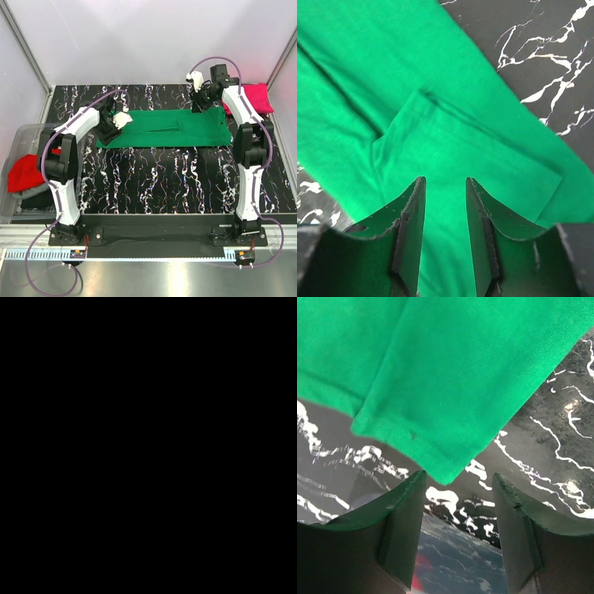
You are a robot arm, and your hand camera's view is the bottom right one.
Question: Q: how far are the fingertips from the green t-shirt at (x=449, y=377)? A rough figure will do.
Answer: Approx. 7 cm

